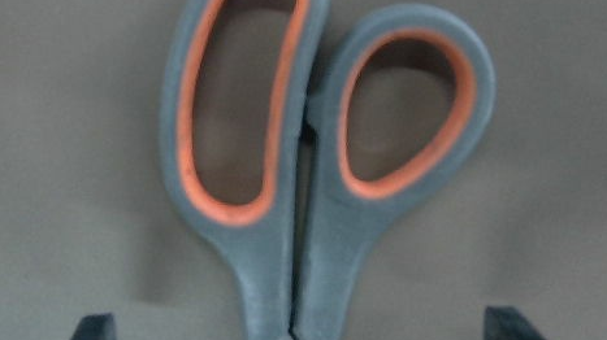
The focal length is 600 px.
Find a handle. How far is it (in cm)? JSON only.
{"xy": [252, 234], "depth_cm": 15.3}
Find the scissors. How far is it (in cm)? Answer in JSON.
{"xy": [293, 327], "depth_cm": 15.9}
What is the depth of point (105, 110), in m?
0.16
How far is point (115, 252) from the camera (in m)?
0.16
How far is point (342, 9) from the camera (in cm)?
15.5
